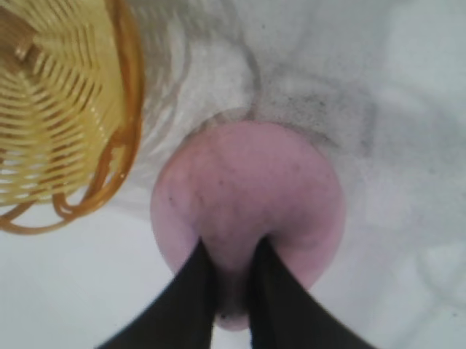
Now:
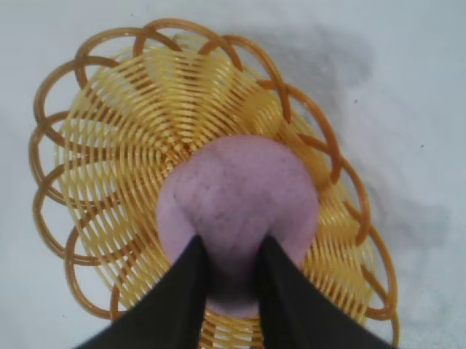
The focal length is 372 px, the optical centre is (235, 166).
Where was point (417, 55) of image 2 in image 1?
out of view
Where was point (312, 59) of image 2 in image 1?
out of view
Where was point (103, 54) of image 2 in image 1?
out of view
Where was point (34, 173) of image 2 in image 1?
out of view
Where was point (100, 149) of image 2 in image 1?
out of view
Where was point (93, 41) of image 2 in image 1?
out of view
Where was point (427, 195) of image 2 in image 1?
out of view
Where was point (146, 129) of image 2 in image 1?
out of view
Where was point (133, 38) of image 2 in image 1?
out of view
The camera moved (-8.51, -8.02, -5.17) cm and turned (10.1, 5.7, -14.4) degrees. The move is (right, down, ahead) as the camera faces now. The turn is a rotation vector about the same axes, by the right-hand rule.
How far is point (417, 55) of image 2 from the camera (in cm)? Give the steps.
Same point in image 1: out of view, so can't triangulate
Estimated depth ≈ 16.1 cm
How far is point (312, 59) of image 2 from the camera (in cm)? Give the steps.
Same point in image 1: out of view, so can't triangulate
Estimated depth ≈ 16.6 cm
